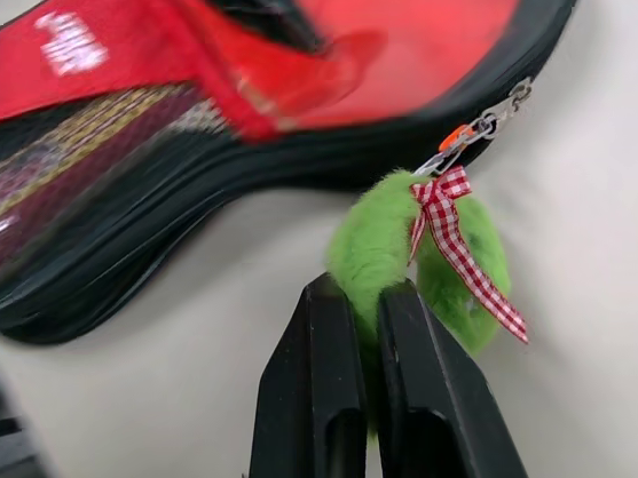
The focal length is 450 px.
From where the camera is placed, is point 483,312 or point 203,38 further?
point 203,38

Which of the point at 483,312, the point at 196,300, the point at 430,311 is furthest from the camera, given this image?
the point at 196,300

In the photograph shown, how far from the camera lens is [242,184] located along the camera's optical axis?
0.145m

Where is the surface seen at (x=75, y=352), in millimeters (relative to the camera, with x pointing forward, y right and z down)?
(151, -84, 39)

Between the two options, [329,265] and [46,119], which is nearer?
[329,265]

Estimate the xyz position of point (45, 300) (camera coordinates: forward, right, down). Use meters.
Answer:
(0.135, -0.084, 0.019)

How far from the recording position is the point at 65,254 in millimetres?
137

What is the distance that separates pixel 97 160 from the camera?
145mm

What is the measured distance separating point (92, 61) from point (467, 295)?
0.145 meters

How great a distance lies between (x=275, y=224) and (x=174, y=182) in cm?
3.9

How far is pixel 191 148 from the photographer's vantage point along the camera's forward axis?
146 mm

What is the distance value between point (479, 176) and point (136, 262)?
0.404ft

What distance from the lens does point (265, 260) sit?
0.159m

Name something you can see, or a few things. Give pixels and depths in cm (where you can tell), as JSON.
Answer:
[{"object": "green fuzzy charm", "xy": [402, 239], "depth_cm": 9.0}, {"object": "small chain", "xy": [489, 120]}]

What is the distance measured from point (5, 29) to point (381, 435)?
0.626 feet

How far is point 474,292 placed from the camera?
11.0 centimetres

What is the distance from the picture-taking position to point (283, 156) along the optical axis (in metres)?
0.145

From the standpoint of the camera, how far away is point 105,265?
14.0cm
